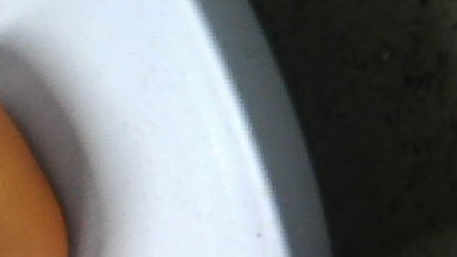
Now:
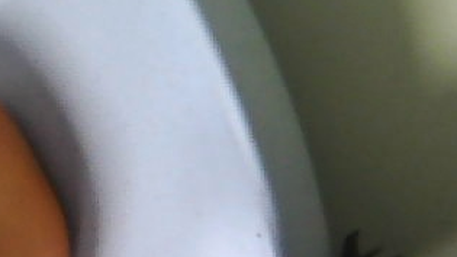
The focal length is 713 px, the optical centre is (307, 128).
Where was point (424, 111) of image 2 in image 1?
out of view
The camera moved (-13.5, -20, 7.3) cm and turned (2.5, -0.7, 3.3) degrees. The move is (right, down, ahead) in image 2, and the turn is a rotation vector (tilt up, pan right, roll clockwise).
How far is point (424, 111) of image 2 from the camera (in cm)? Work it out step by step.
Same point in image 1: out of view, so can't triangulate
Depth by eye ≈ 12.1 cm
